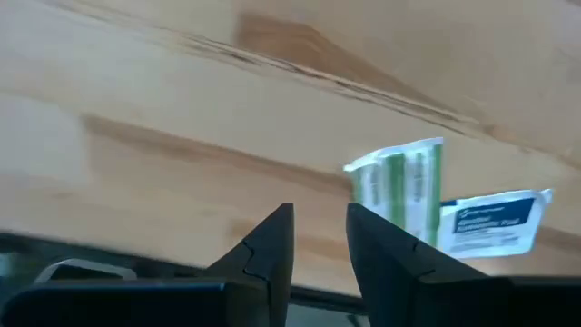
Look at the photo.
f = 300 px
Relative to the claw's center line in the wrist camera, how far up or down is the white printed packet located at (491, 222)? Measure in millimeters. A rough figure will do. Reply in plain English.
Shift 32 mm down to line up.
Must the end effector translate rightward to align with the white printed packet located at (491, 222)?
yes
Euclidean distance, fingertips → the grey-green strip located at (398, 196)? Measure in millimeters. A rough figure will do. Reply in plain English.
Close to 57 mm.
